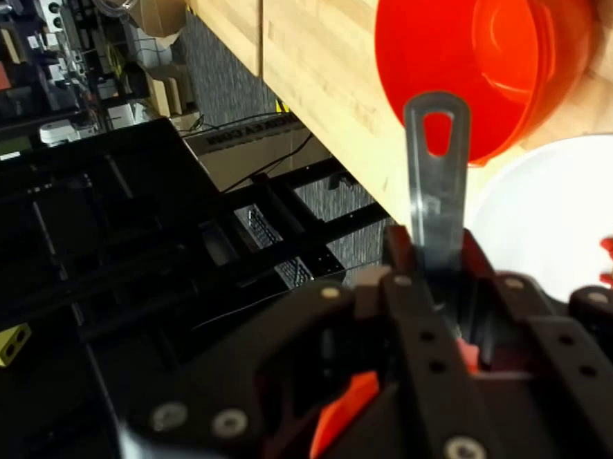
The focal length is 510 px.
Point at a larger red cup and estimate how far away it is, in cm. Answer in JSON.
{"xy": [483, 29], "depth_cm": 37.0}
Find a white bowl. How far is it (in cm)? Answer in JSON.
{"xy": [566, 191], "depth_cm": 22.3}
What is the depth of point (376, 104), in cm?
51.5
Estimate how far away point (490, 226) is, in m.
0.240
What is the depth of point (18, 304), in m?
1.103
